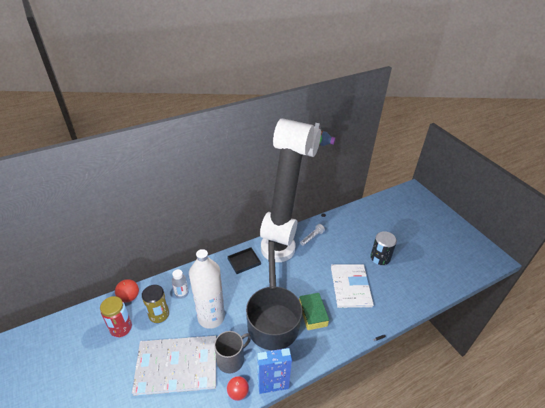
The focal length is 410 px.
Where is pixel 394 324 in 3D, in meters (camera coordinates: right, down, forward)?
(0.391, 0.387, 1.309)

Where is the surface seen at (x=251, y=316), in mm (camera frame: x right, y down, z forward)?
(-69, 364, 1314)

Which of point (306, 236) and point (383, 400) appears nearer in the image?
point (306, 236)

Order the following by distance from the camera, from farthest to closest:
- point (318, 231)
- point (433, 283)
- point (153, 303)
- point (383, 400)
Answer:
1. point (383, 400)
2. point (318, 231)
3. point (433, 283)
4. point (153, 303)

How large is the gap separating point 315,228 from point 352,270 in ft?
0.775

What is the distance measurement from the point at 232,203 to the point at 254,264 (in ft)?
1.525

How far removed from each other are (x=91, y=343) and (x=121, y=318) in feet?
0.464

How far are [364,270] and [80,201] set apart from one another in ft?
3.442

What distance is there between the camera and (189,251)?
6.259ft

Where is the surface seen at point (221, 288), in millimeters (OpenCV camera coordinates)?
(-152, 250, 1200)

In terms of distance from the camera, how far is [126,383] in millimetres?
1152

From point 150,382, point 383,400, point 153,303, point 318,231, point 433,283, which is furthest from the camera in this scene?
point 383,400

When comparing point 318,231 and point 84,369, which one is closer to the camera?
point 84,369

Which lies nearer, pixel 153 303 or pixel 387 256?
pixel 153 303

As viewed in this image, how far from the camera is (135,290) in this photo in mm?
1324

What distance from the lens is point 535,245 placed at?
4.667 ft

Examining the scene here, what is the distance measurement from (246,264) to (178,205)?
0.432 metres

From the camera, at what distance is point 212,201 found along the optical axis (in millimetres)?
1780

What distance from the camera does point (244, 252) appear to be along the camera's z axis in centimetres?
151.2

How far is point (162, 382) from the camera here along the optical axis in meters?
1.140

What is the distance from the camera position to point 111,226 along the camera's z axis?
160.1cm

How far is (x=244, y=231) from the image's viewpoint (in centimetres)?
201.2

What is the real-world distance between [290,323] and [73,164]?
893 millimetres
